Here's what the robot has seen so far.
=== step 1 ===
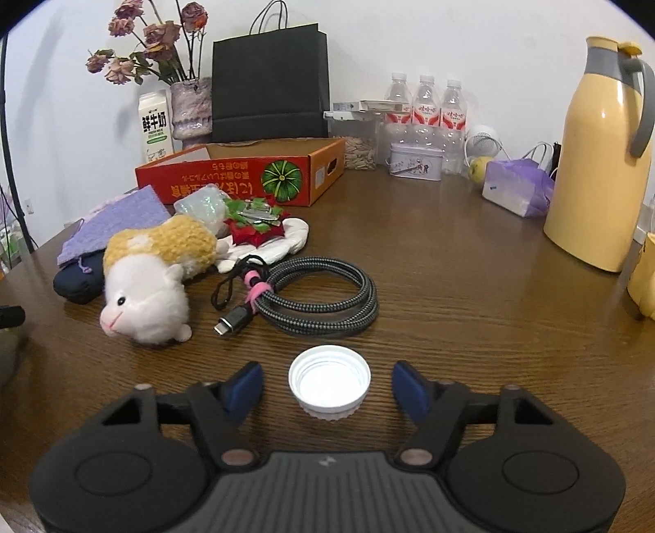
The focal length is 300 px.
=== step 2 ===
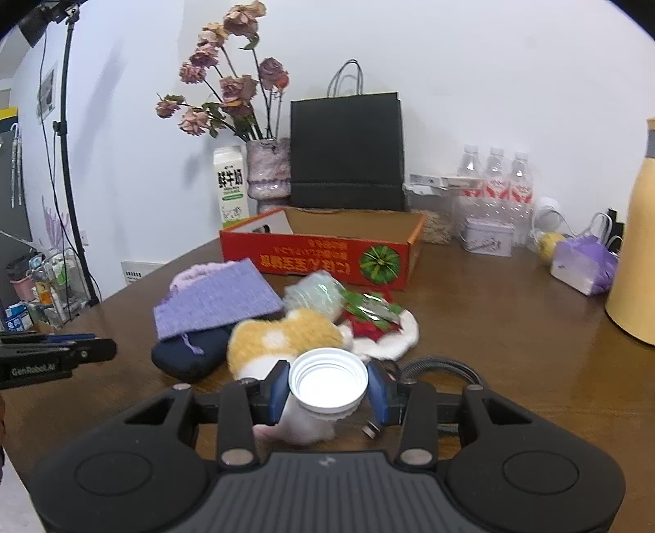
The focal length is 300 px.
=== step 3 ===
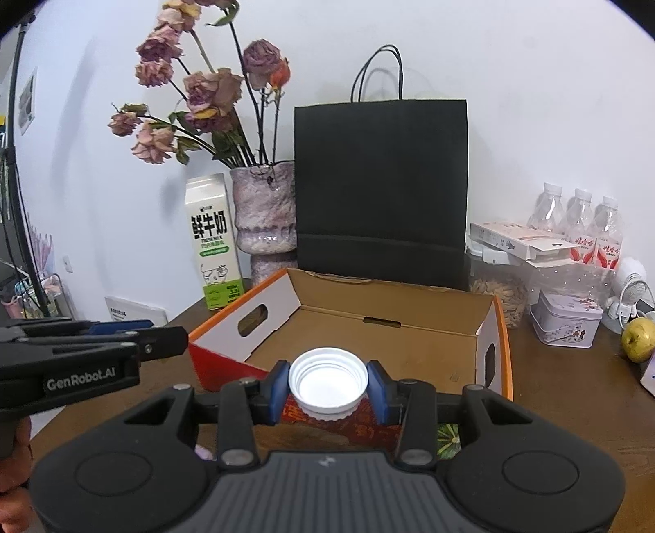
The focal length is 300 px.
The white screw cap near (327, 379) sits 5.4 inches from the camera.
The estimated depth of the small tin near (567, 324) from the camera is 13.4 inches.
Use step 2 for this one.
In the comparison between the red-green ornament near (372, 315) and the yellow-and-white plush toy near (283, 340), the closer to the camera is the yellow-and-white plush toy.
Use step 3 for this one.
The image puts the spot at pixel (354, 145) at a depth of 15.1 inches.
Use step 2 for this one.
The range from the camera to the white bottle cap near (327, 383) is 5.4 inches.
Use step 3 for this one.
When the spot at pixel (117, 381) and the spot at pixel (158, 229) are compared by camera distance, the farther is the spot at pixel (158, 229).
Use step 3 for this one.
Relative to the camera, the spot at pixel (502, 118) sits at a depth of 14.6 inches.
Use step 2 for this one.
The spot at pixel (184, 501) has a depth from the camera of 1.6 inches.
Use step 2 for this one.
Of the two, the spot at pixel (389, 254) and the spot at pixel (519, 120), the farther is the spot at pixel (519, 120).
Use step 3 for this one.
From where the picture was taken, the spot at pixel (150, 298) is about 34.9 inches away.
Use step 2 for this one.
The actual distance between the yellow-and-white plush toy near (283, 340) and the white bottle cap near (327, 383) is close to 4.0 inches.
